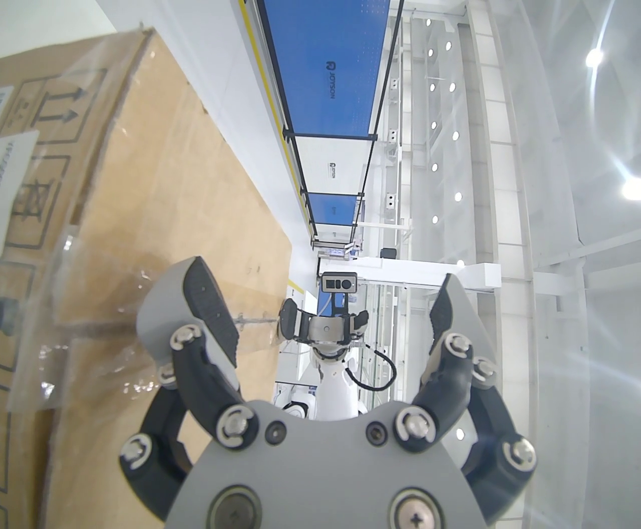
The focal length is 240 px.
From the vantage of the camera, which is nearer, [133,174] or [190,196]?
[133,174]

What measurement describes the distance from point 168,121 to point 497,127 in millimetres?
8288

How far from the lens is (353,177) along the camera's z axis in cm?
396.6

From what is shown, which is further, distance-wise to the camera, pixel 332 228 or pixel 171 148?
pixel 332 228

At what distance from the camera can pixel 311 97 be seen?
8.306 feet

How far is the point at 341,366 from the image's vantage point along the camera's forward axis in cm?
43.4

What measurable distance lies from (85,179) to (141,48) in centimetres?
5.8

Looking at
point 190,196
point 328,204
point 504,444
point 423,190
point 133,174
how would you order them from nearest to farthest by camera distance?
point 504,444 < point 133,174 < point 190,196 < point 328,204 < point 423,190

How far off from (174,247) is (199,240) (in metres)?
0.02

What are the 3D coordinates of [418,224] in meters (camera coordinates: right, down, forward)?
(3.173, -1.408, 8.250)

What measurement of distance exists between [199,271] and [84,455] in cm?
7.9

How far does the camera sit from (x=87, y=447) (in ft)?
0.26

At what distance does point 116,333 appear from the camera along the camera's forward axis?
3.62 inches

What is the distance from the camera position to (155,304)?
0.260ft

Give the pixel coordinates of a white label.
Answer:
(16, 150)

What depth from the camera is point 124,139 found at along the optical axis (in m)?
0.09

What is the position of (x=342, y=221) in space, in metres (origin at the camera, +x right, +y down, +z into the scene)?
(0.401, -1.057, 5.789)

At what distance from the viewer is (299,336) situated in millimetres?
366
